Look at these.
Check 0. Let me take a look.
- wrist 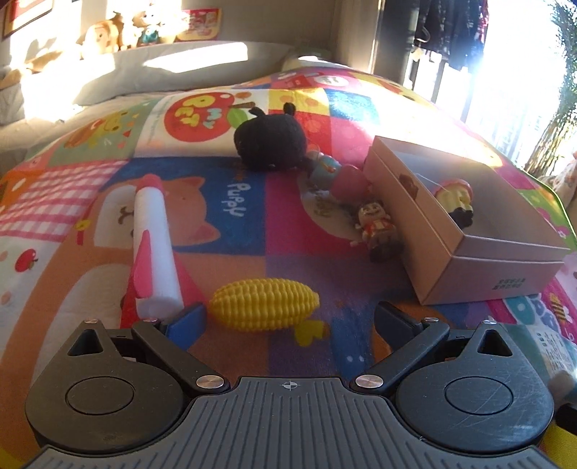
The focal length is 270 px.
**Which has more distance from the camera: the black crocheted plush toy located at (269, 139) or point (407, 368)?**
The black crocheted plush toy located at (269, 139)

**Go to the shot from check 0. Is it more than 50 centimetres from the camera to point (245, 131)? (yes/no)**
No

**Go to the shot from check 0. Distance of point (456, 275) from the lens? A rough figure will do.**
17 centimetres

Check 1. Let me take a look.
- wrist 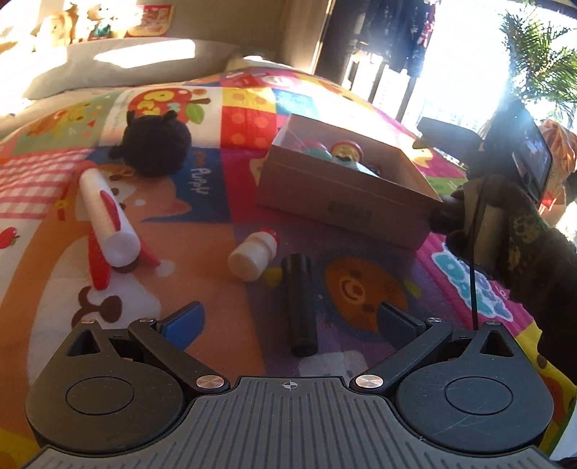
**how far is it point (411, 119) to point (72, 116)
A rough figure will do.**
320 centimetres

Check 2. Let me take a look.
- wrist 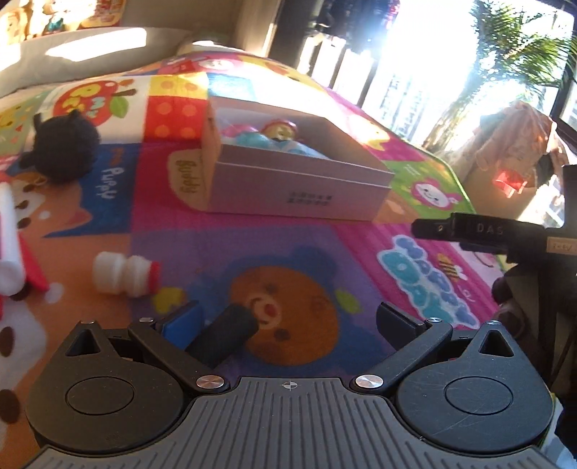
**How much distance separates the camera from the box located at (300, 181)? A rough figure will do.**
25 centimetres

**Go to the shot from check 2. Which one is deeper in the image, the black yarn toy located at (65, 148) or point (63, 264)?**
The black yarn toy located at (65, 148)

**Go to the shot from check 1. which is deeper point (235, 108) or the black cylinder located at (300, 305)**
Point (235, 108)

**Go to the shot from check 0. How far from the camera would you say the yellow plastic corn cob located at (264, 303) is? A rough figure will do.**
13 centimetres

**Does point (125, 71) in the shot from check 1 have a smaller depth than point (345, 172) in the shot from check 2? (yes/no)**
No

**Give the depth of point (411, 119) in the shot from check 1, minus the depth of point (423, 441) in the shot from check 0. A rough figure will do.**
266 centimetres

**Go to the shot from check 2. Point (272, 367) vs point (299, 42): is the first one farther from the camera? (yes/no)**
No

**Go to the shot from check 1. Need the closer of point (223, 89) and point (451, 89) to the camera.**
Point (223, 89)

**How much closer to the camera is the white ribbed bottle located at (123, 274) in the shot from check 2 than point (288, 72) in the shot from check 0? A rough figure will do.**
50 centimetres

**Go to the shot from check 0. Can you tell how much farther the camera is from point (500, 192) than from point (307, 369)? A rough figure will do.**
14 centimetres

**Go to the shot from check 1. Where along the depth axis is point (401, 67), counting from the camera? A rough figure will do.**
164 centimetres

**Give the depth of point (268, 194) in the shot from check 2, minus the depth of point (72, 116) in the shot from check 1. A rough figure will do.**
-7 centimetres

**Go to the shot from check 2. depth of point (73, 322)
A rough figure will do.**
12 centimetres

